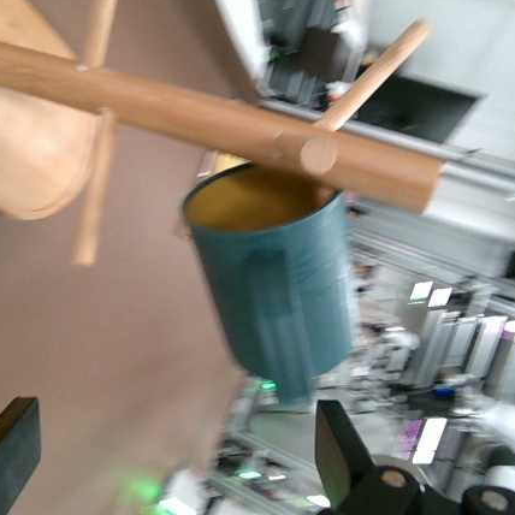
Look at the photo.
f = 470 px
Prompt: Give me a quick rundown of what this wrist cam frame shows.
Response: A teal mug with a yellowish inside is close to the camera, next to a wooden stand with pegs sticking out of a thick post. Dark gripper fingers show at the bottom edge. Behind that is a plain brownish surface and a blurry, cluttered room with equipment and lit screens.

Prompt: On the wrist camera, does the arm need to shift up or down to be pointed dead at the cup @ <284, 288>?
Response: up

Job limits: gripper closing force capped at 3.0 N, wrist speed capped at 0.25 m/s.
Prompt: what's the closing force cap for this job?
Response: The gripper closing force is capped at 3.0 N.

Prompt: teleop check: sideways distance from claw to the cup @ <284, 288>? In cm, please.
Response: 4.4cm to the right

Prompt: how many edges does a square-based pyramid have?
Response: Eight

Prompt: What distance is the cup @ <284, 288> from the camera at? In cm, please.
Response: approximately 20.7cm

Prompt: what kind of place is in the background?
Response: A cluttered lab or workshop

